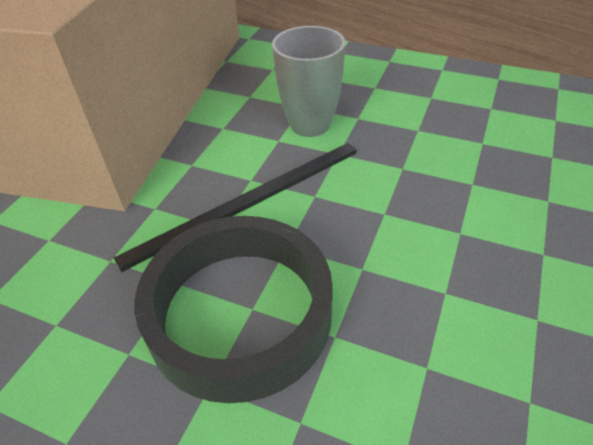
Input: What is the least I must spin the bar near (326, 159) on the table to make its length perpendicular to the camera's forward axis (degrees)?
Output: 35°.
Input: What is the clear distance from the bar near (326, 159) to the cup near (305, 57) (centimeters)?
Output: 2.1 cm.
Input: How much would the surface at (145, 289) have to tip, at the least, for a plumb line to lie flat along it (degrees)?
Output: 90°.
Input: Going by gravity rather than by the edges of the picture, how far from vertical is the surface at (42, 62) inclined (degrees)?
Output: 0°.
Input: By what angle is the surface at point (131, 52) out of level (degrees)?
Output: 90°.
